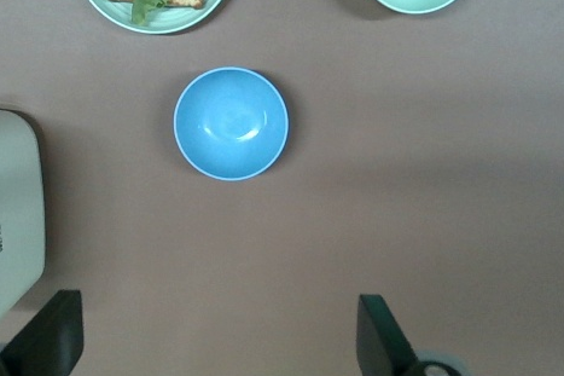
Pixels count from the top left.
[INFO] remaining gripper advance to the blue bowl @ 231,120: 0.437 m.
